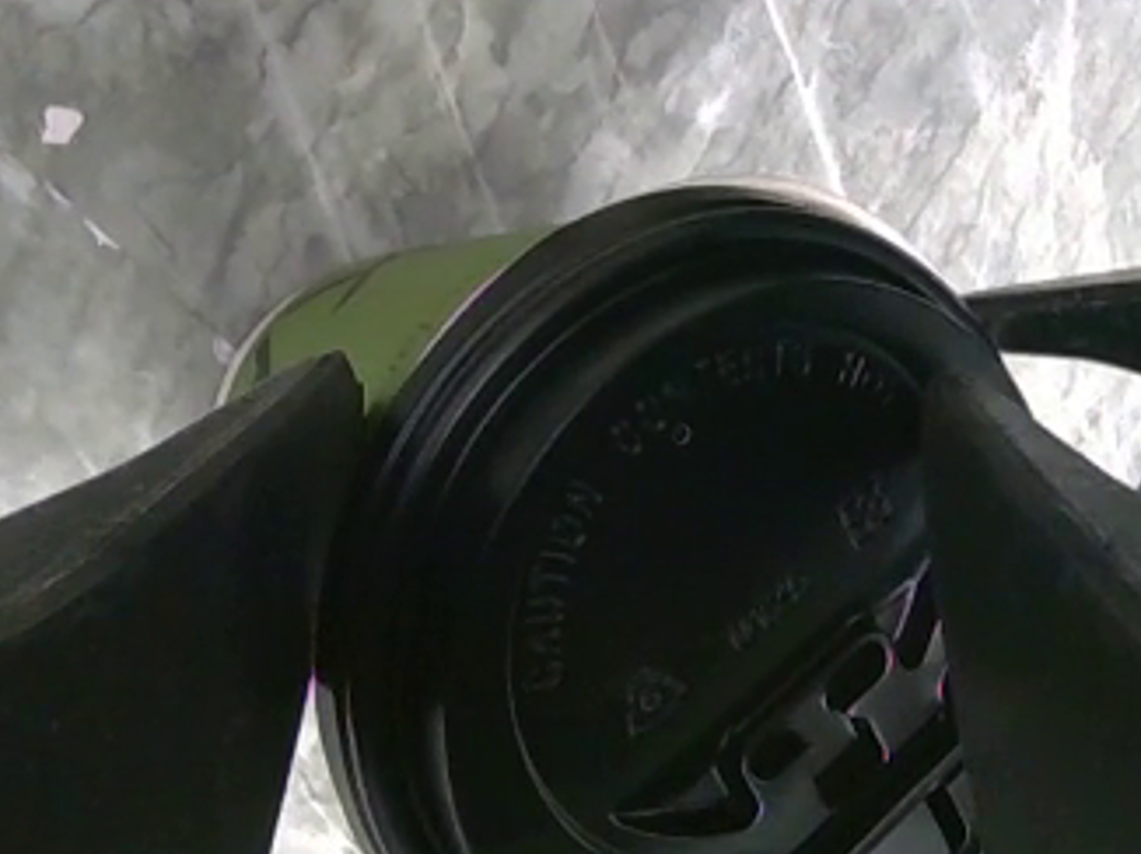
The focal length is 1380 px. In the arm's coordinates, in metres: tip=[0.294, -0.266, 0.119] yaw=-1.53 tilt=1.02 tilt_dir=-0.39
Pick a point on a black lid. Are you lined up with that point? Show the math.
Black lid: at (642, 743)
Where the gripper would land if it went straight down: (633, 398)
Offset right in the picture ≈ -0.006 m
Offset up in the picture ≈ -0.033 m
Picture right, in the arm's axes = (cos(yaw), sin(yaw)) = (cos(-1.53), sin(-1.53)) = (0.041, -0.999)
Picture up, in the arm's axes = (-sin(yaw), cos(yaw)) = (0.999, 0.041)
Move = offset right * picture right + offset up * picture up = -0.006 * (0.041, -0.999) + (-0.033) * (0.999, 0.041) = (-0.033, 0.005) m
New position = tip + move = (0.294, -0.266) + (-0.033, 0.005) = (0.261, -0.261) m
Distance to move = sqrt((-0.033)^2 + 0.005^2) = 0.033 m
Lined up (within 0.02 m)? 0.033 >= 0.02, so no
